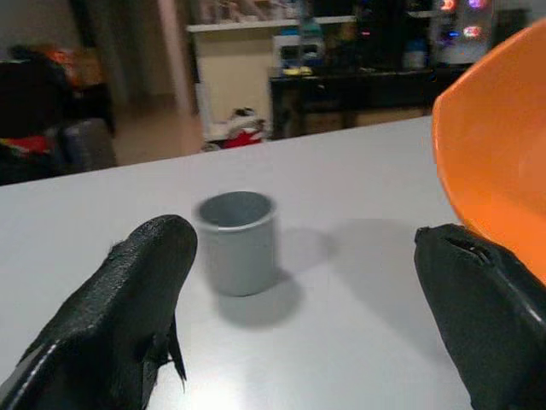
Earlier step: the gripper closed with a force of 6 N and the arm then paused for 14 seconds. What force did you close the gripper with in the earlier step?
I closed the gripper with a force of 6 N.
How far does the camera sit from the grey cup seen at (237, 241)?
29.0 cm
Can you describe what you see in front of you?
A small cup stands on a smooth white table between two dark gripper fingers, and part of a larger curved object comes in from the right. Behind the table is a blurry, cluttered room with a dark desk or shelf, some glowing lights and various items along the walls.
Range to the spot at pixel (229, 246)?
29.2 cm
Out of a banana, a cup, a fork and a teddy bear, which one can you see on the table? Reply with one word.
Cup
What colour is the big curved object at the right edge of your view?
It is orange.
